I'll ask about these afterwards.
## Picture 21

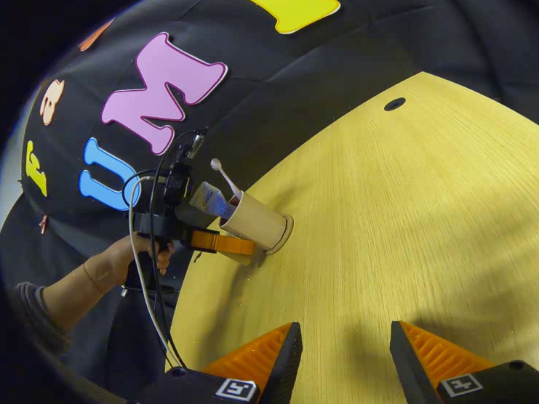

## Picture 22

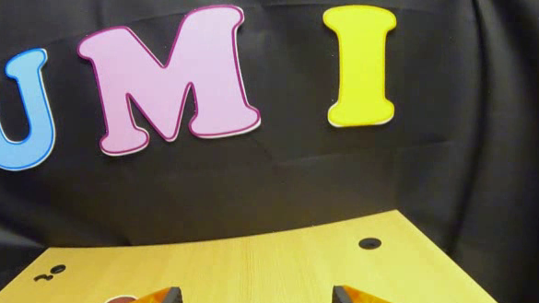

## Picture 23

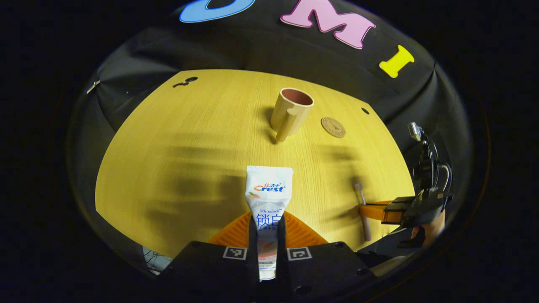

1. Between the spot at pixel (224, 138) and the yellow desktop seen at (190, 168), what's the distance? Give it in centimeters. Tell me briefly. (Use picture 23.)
Roughly 10.7 centimeters in a straight line.
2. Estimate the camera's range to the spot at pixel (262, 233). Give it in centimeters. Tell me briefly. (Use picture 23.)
The depth is 10.9 centimeters.
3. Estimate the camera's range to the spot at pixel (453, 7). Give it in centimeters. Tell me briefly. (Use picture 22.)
Estimated at 56.1 centimeters.
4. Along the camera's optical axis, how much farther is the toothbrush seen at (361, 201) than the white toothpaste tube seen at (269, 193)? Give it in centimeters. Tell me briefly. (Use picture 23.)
That's about 12.6 centimeters.
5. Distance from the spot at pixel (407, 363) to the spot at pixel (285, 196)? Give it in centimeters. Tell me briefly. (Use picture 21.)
Approximately 46.2 centimeters.
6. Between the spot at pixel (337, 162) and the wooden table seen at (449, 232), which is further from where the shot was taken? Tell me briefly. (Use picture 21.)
The spot at pixel (337, 162) lies farther out.
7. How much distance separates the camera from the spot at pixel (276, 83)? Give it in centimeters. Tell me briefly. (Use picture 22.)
Estimated at 59.2 centimeters.
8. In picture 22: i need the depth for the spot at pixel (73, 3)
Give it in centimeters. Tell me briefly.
About 45.7 centimeters.
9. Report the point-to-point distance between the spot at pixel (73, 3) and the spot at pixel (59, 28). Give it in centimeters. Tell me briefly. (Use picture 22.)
Around 7.0 centimeters, point to point.
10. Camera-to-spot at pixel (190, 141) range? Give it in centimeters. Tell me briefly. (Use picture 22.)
Approximately 61.6 centimeters.
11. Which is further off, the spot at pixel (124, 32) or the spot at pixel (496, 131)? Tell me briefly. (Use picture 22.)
Farther: the spot at pixel (496, 131)
